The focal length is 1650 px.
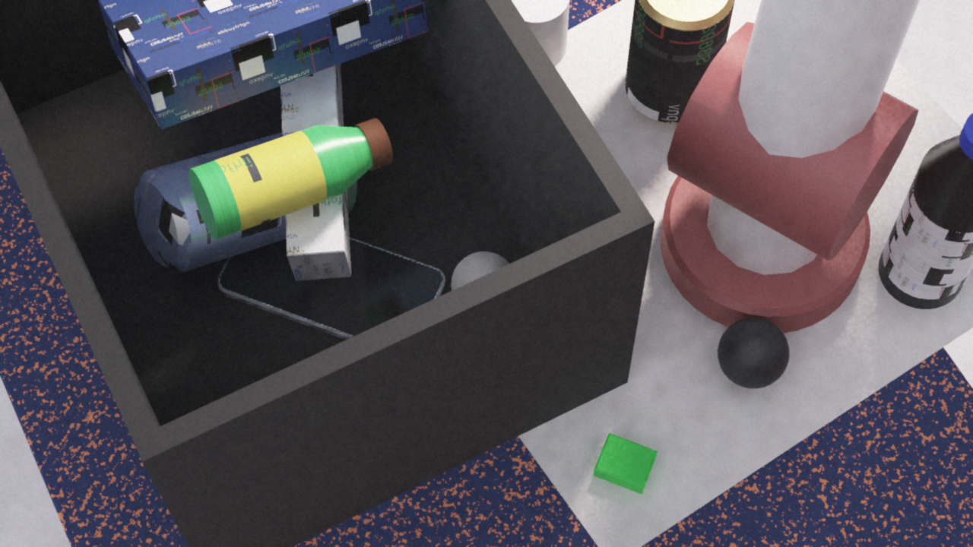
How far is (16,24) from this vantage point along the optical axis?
1.116 m

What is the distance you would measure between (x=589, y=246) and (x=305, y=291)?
0.286 metres

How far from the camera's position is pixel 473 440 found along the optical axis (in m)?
1.045

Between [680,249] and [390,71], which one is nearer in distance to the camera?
[680,249]

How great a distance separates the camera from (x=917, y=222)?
1042mm

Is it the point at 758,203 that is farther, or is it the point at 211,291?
the point at 211,291

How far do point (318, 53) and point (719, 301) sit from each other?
0.308 meters

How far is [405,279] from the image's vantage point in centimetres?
112.0

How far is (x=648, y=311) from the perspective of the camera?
3.673 ft

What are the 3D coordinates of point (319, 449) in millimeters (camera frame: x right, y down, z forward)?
(-94, 100, 937)

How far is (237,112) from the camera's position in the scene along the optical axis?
3.911 feet

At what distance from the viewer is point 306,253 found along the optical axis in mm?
1022

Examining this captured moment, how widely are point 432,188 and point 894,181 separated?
0.325 meters

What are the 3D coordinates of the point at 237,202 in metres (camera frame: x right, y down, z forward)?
(-0.147, -0.042, 0.978)

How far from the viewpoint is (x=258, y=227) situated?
42.11 inches

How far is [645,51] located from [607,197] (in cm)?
23.9
